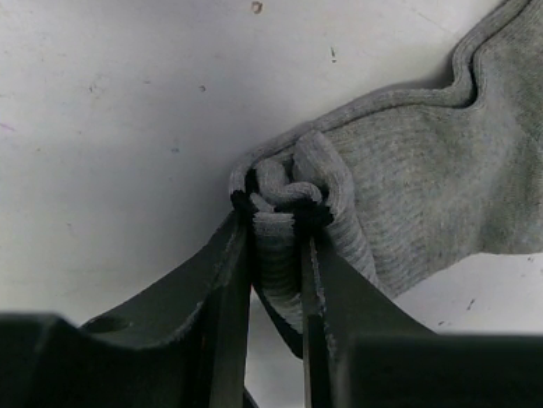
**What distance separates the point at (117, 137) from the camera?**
0.129 metres

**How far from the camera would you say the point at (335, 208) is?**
0.148 metres

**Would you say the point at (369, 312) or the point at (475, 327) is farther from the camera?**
The point at (475, 327)

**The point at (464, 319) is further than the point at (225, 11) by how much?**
0.120 metres

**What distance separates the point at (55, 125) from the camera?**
0.121 metres

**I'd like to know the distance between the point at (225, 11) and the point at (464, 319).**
0.180 metres

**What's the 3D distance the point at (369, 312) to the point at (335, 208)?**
0.066 metres

